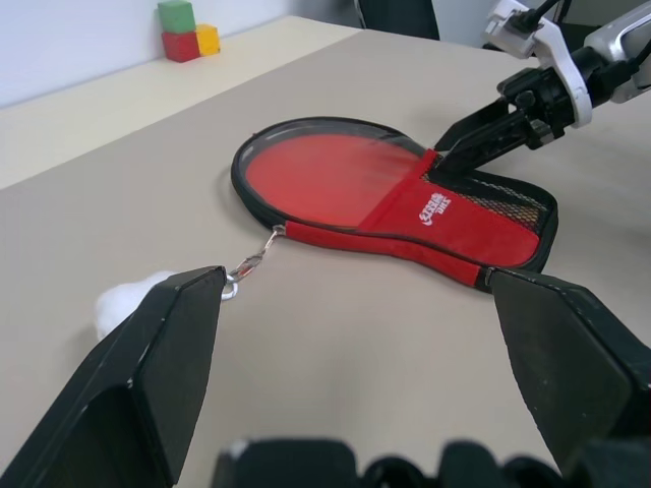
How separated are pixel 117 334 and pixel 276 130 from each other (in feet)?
1.237

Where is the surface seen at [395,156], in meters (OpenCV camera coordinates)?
(0.068, -0.089, 0.396)

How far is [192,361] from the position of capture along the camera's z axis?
0.078m

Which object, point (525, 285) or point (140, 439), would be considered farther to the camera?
point (525, 285)

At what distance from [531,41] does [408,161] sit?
0.448ft

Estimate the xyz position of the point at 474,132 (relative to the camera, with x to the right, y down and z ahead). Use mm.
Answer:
(126, -97, 340)

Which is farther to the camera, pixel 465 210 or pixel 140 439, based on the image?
pixel 465 210

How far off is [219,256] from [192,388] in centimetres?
23.4

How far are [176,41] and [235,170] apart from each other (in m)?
0.435

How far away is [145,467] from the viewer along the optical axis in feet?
0.210

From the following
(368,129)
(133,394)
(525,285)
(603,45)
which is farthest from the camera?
(368,129)

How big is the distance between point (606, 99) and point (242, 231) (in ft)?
1.000

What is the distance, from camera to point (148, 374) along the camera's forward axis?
0.060 meters

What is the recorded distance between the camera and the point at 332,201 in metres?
0.339

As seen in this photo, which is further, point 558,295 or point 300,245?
point 300,245

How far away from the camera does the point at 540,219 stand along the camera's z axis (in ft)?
1.032

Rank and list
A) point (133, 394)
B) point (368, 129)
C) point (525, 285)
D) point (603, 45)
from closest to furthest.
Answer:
point (133, 394)
point (525, 285)
point (603, 45)
point (368, 129)

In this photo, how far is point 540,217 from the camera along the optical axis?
317mm

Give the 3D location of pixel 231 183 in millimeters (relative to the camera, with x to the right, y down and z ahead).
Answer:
(-89, -60, 380)

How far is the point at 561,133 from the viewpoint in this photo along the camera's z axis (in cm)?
32.0

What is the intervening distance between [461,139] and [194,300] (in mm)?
319

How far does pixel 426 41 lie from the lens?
0.761m

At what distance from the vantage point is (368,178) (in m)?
0.368
